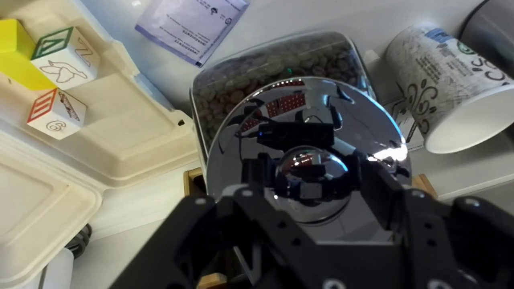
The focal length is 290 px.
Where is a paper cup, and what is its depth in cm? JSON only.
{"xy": [457, 90], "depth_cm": 24.2}
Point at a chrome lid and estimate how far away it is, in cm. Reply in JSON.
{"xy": [300, 99], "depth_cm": 17.9}
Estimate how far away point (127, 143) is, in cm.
35.4
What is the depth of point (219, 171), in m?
0.182
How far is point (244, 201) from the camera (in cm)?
11.7
